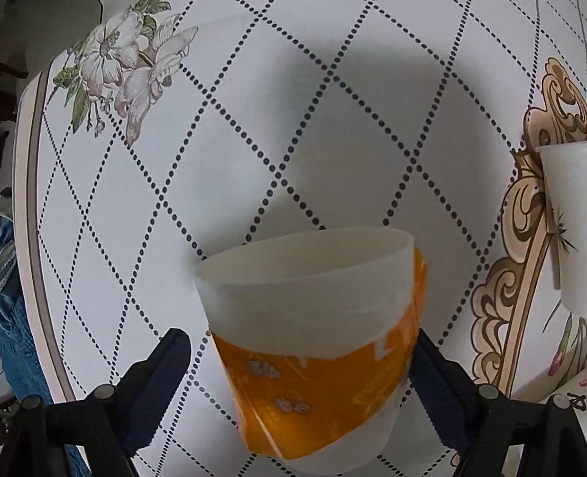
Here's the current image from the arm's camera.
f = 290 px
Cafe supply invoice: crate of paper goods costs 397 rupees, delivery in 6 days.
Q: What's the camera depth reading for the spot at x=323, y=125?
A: 13.0 centimetres.
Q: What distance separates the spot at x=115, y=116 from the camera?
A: 14.5 centimetres.
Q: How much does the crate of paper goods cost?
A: 397 rupees
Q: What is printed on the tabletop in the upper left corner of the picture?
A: Pale flowers with green leaves
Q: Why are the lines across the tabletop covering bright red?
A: The lines aren't bright red; they are dark and dotted, forming a diamond pattern on a pale background.
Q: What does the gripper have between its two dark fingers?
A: An orange and white cup
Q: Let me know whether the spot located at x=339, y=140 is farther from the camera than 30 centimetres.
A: No.
